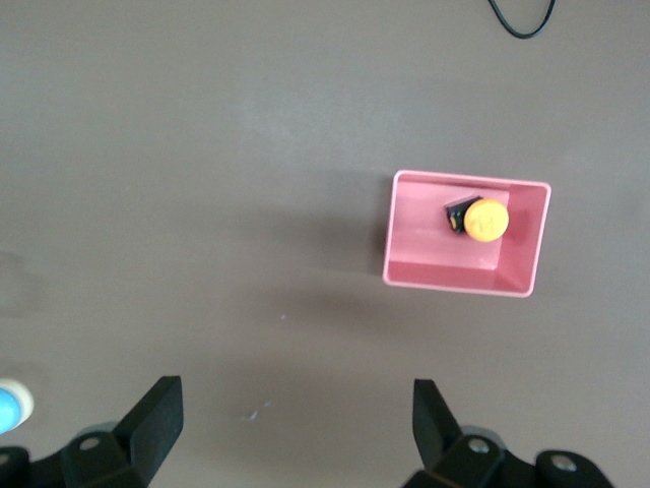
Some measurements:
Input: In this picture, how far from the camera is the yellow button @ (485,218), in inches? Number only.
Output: 13.9
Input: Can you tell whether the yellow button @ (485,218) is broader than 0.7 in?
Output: yes
